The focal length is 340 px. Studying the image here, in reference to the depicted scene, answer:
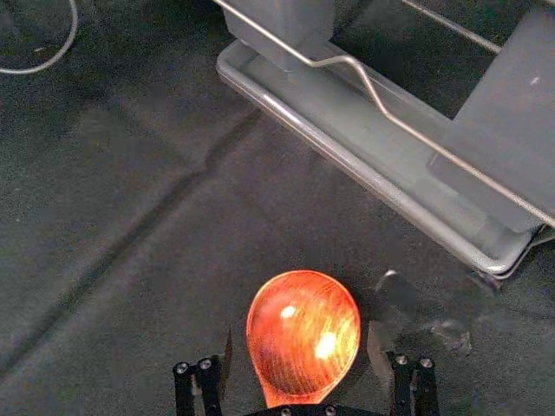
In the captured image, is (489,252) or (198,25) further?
(198,25)

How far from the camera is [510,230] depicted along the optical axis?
0.20m

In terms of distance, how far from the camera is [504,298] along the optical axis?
20.1 centimetres

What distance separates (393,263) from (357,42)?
0.562 feet

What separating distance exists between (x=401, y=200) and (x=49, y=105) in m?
0.28

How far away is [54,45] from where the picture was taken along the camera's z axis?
0.29 m

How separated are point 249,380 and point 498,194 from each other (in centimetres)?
17.0

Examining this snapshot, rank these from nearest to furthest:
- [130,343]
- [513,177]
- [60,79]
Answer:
[513,177], [130,343], [60,79]

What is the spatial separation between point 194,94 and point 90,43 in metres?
0.11

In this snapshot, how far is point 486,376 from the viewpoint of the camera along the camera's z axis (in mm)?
193

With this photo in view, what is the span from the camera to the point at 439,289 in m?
0.21

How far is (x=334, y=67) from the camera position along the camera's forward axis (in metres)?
0.25

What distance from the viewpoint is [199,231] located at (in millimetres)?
235

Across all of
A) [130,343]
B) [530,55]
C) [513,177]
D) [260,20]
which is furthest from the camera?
[130,343]

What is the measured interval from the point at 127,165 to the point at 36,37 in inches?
6.31

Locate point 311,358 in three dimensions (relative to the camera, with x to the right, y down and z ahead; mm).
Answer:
(19, 82, 185)

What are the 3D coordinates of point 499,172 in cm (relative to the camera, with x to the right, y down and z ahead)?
(9.7, -1.6, 14.8)

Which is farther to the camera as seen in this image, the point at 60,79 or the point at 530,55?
the point at 60,79

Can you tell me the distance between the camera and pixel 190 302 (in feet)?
0.73

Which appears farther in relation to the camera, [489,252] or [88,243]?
[88,243]

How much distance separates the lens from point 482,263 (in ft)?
0.63

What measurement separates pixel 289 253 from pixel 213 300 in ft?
0.19

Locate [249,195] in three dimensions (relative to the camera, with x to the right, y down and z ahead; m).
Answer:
(-0.019, -0.009, 0.238)
